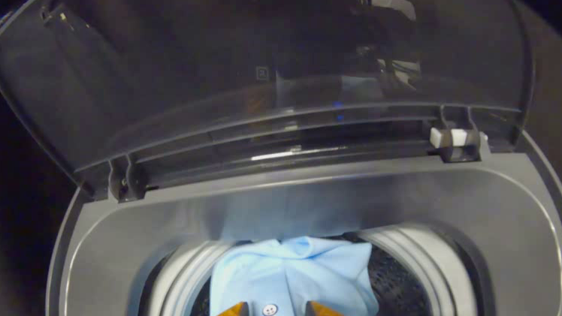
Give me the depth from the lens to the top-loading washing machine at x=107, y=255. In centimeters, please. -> 13.9
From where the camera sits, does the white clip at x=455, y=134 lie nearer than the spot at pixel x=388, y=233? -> Yes.
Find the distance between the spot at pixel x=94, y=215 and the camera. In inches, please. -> 5.9
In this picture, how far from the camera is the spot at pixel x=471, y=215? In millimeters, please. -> 124
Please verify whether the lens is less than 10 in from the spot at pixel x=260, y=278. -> Yes.
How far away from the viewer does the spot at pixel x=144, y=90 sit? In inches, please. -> 5.1
